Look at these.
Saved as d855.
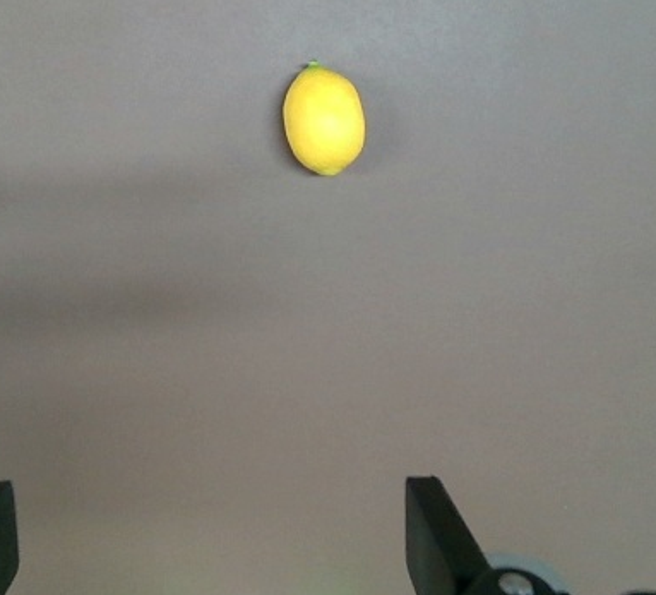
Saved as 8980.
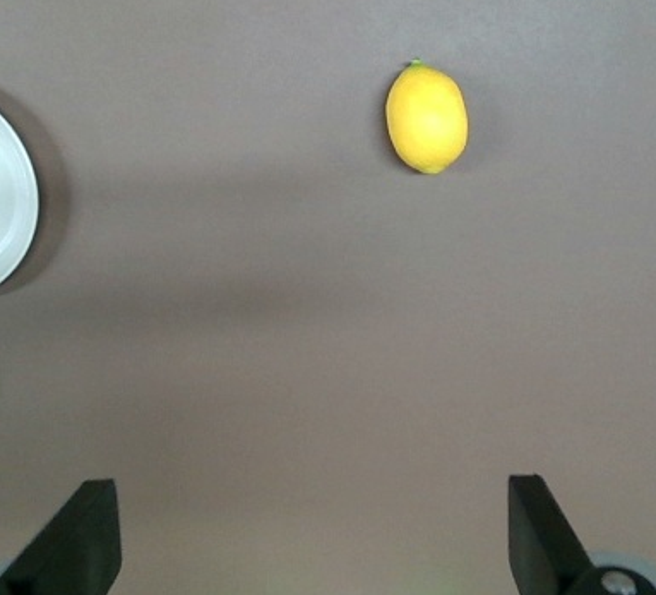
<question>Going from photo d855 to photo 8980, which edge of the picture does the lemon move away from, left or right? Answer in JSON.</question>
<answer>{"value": "left"}</answer>
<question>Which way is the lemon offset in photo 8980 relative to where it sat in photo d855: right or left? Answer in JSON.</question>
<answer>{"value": "right"}</answer>
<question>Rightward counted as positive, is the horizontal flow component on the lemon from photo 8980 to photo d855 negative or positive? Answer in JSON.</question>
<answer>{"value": "negative"}</answer>
